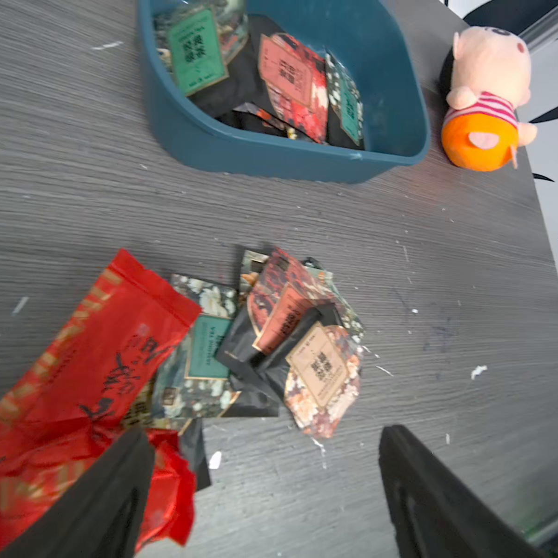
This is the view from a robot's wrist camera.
Which way should I push the orange label at <284, 70> to get it closer to the green label at <197, 63>: left or right, from the camera's view?
left
Which way, right or left in the camera view, would the orange label at <284, 70> need to slide to close the horizontal gap with the green label at <197, 63>?
left
